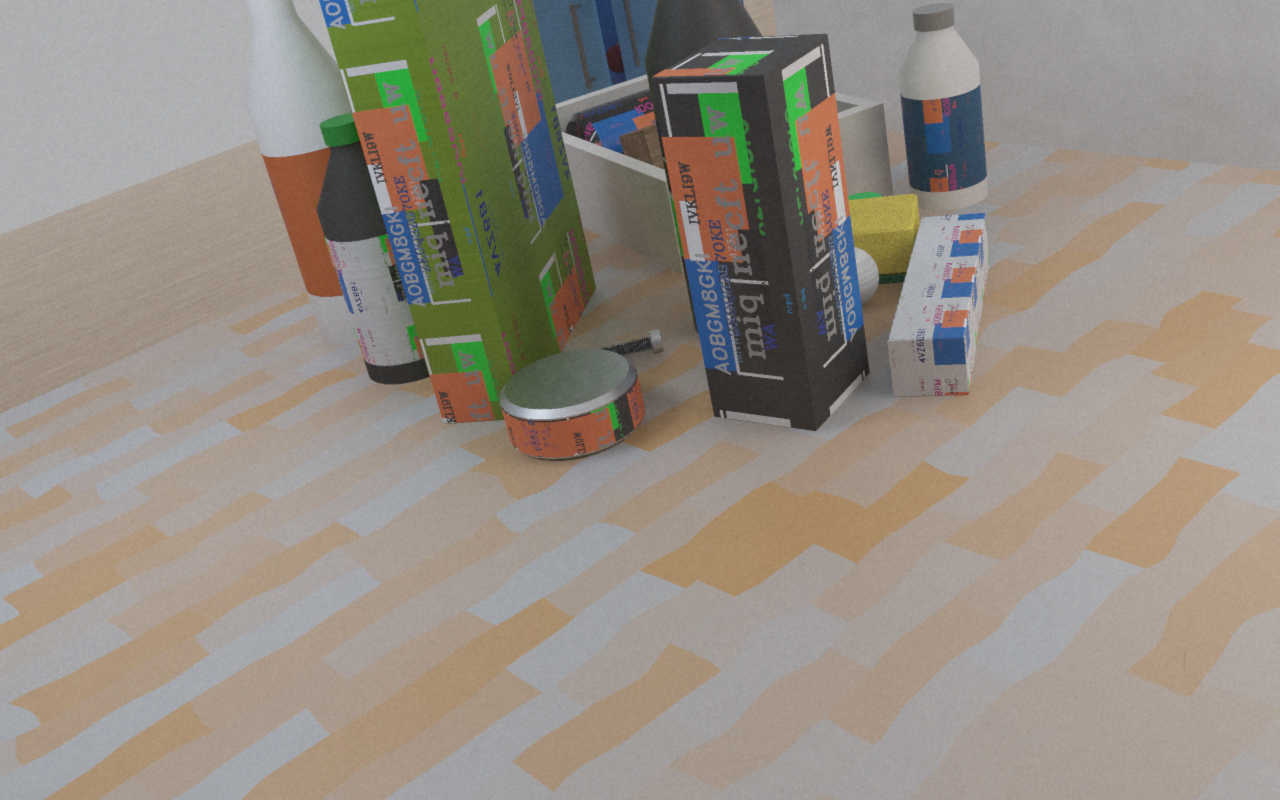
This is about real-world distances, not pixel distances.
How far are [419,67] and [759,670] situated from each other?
1.266 feet

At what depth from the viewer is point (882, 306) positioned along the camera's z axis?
88.8 cm

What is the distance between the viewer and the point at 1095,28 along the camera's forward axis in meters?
1.214

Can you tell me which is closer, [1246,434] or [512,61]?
[1246,434]

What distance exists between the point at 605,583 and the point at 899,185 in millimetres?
550

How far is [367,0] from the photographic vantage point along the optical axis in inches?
28.65

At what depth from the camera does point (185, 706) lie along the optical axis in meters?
0.639

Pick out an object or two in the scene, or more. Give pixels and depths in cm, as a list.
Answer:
- can (572, 404): 76.8 cm
- bolt (640, 344): 88.4 cm

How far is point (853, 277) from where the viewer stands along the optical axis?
2.535 ft

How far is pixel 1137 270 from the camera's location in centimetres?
86.2

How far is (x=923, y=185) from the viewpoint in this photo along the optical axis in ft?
3.340

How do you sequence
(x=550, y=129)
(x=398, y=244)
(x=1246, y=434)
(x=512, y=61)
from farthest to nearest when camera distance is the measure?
(x=550, y=129)
(x=512, y=61)
(x=398, y=244)
(x=1246, y=434)

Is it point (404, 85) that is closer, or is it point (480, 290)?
point (404, 85)

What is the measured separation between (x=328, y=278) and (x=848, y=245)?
1.361ft

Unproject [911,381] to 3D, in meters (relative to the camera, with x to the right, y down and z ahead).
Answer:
(0.157, -0.011, 0.766)

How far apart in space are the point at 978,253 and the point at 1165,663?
0.364 metres

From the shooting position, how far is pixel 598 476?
2.491 ft

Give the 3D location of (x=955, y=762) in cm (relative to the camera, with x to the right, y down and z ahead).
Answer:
(12.2, 14.0, 51.2)
